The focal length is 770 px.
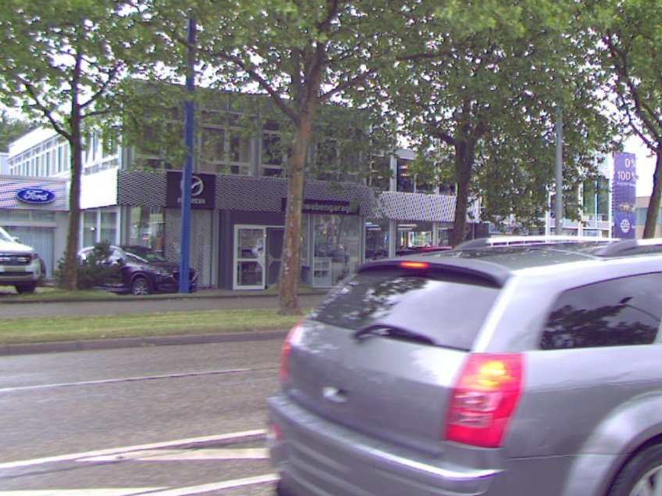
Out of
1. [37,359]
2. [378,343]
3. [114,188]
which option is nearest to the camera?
[378,343]

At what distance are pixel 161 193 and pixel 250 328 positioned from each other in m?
14.8

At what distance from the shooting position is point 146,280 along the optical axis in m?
22.6

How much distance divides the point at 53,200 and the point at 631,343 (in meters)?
32.2

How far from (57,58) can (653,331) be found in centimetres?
2156

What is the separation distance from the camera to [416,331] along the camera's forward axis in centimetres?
303

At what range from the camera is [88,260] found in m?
21.2

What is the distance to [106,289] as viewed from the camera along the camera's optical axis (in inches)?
742

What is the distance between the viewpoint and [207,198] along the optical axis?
28.0 metres

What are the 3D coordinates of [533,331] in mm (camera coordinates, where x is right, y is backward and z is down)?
(794, -3014, 313)

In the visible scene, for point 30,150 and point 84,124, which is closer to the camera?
point 84,124

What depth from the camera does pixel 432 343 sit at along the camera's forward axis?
2.99 meters

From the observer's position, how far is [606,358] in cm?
304

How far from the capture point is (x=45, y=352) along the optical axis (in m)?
10.6

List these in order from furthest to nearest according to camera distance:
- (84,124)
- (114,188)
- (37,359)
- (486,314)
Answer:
(114,188), (84,124), (37,359), (486,314)

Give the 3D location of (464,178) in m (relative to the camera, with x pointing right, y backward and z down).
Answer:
(4.50, -25.87, -2.24)

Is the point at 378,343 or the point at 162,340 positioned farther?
the point at 162,340

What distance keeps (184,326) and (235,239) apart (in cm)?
1513

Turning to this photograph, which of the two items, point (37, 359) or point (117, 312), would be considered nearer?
point (37, 359)

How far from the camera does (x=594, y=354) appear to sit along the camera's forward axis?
9.99ft

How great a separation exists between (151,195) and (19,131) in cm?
1933

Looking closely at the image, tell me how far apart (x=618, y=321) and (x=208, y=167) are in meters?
24.7

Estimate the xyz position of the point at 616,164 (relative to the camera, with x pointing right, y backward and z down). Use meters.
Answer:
(16.09, -43.20, -4.53)
